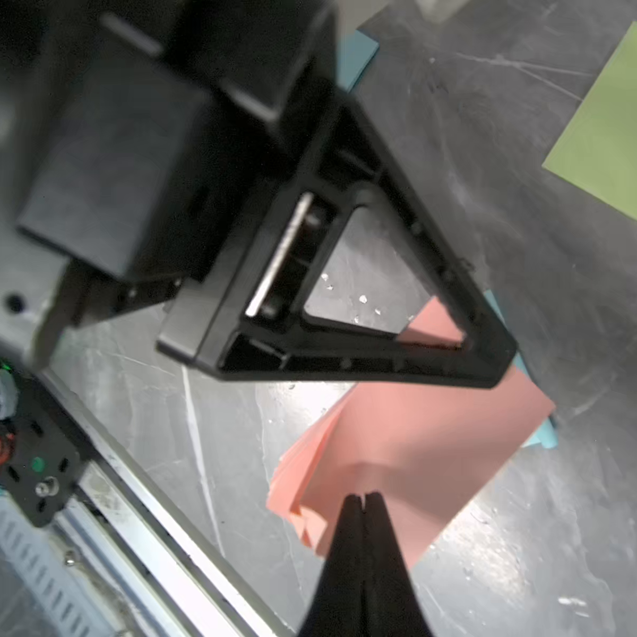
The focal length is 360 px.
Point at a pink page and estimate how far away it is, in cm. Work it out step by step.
Location: (420, 443)
Opposite edges: (345, 396), (464, 504)
Apparent size = √((464 - 345)² + (504 - 396)²) = 161 px
Physical size ≈ 4.9 cm
Depth = focal length · physical size / apparent size = 360 · 4.9 / 161 = 11.0 cm
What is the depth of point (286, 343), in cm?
8.5
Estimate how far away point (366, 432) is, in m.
0.104
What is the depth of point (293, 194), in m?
0.074
